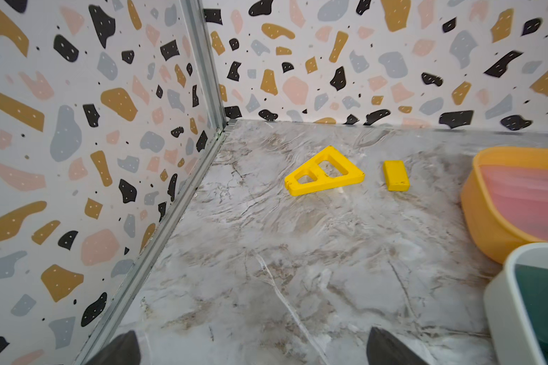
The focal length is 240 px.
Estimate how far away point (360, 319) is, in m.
0.278
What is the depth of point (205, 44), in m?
0.507
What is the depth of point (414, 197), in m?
0.377
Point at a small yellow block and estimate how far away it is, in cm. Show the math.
Position in the image: (394, 168)
Endpoints: (393, 160), (399, 191)
Size in pixels = √((399 − 393)² + (191 − 160)²) = 32 px
True size ≈ 5.6 cm
Distance from the camera = focal length × true size / size in pixels = 240 × 5.6 / 32 = 42.0 cm
